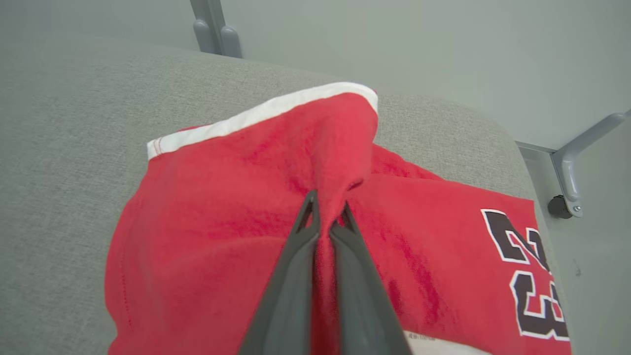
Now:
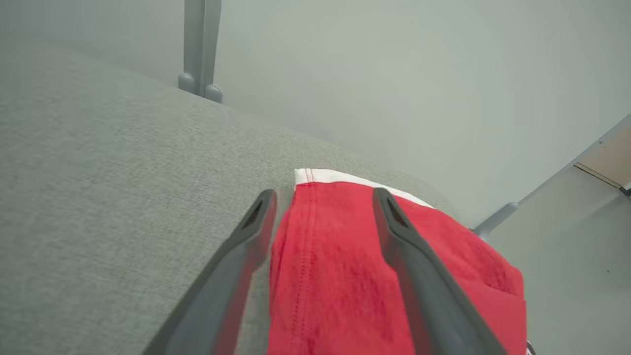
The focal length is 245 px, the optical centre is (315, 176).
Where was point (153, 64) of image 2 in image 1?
[167, 18]
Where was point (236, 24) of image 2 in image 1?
out of view
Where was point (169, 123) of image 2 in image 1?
[155, 95]
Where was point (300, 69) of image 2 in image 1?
out of view
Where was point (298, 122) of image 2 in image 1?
[323, 51]
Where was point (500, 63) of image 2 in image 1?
out of view
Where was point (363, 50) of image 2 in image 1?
out of view
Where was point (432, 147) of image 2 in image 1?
[495, 53]
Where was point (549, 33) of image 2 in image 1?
out of view
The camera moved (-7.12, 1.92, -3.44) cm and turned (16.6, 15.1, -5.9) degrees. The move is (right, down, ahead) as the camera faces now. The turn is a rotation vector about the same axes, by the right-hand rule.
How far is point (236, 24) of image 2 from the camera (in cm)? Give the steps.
Match in image 1: out of view, so can't triangulate
Estimated depth ~ 50.4 cm
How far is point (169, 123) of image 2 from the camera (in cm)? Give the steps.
Match in image 1: (155, 95)
Lens distortion: small
Without the rotation = (155, 95) rotated by (-16.6, -15.1, 5.9) degrees = (66, 137)
Parallax in x = 66 - 169 = -103 px
Pixels from centre = 66 - 315 = -249 px
Depth = (focal length * move right - pixels from centre * move ahead) / parallax = (245 * (-7.12) - (-249) * (-3.44)) / (-103) = (-1744.4 - 856.56) / (-103) = -2600.96 / (-103) = 25.3 cm
